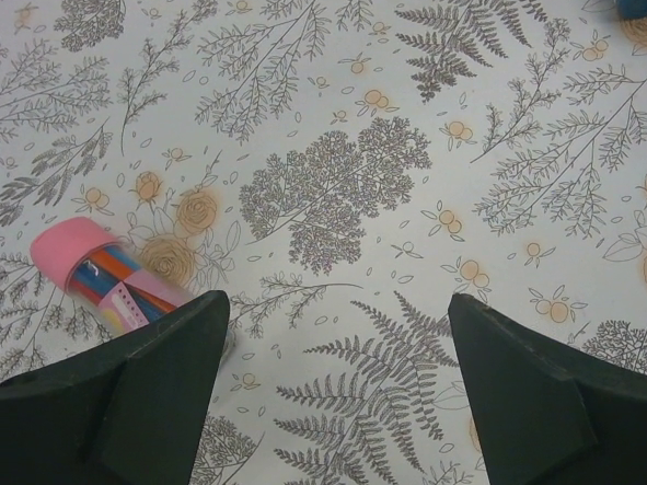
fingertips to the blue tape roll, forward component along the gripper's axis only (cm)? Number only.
21.1

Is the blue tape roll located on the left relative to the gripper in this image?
no

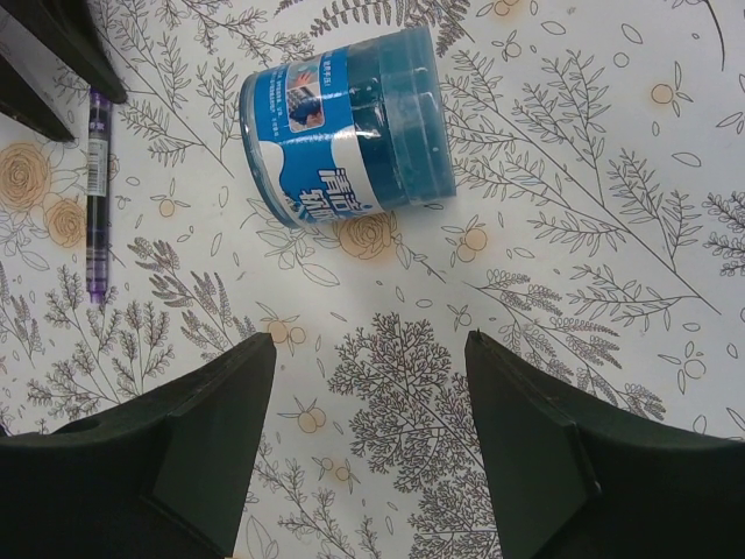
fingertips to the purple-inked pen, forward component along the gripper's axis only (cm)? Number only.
14.1

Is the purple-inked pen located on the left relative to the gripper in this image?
yes

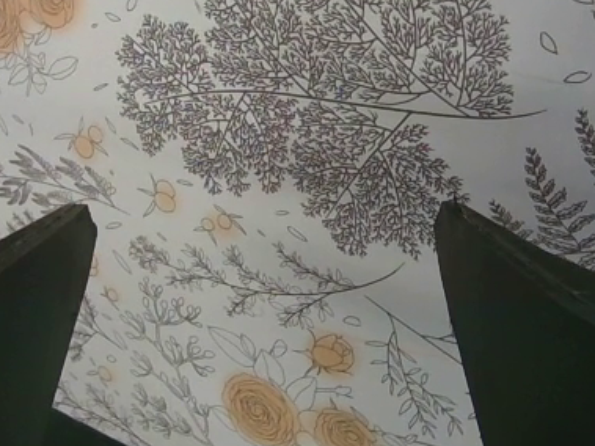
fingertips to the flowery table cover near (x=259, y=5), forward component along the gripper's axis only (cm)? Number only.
9.0

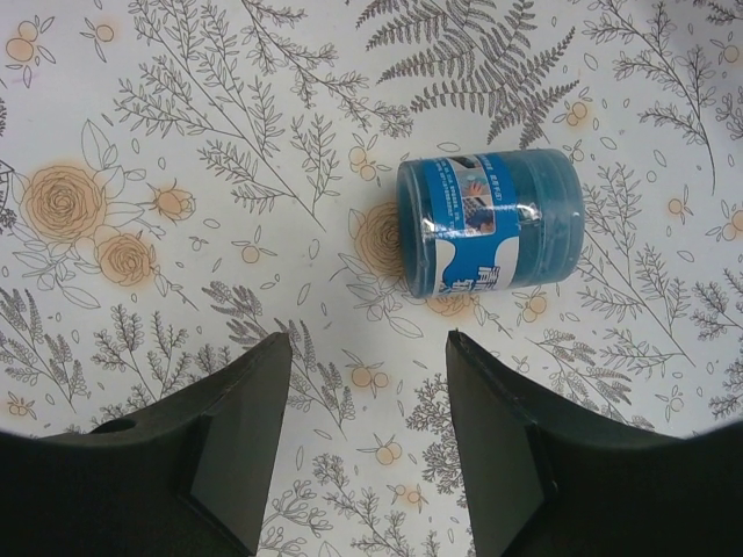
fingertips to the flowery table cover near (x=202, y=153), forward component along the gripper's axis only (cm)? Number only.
12.2

